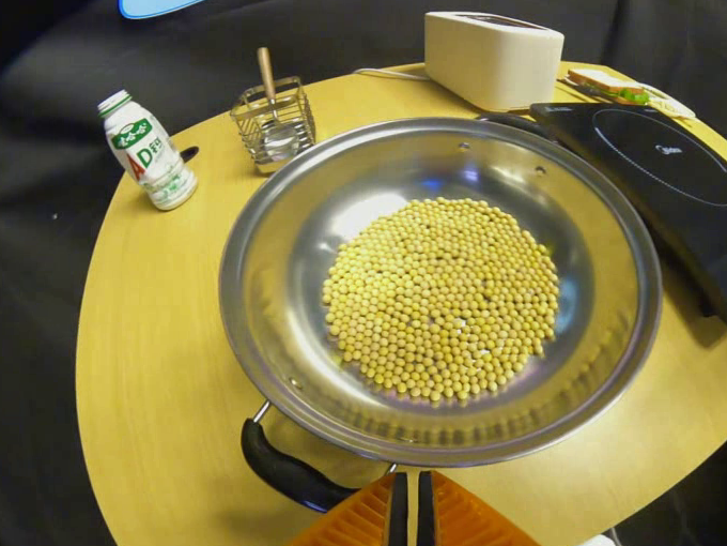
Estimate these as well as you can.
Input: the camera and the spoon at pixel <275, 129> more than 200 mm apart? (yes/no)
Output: yes
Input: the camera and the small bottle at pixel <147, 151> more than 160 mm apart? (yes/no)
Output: yes
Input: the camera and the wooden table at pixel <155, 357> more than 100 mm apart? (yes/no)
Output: yes
